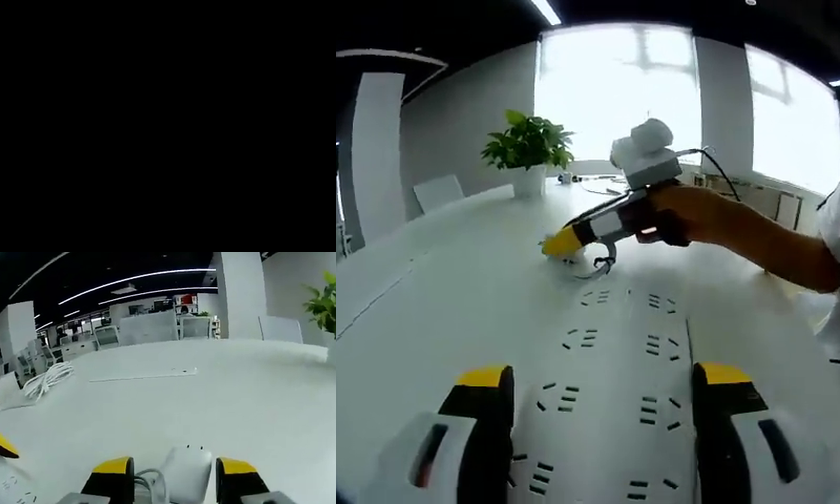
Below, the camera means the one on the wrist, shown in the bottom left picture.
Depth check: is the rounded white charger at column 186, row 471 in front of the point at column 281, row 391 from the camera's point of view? yes
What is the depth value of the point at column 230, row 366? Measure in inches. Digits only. 15.7
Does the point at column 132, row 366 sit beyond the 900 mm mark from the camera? no
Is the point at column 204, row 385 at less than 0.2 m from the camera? no
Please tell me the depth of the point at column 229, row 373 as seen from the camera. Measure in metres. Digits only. 0.349
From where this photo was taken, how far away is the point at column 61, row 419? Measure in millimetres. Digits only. 237
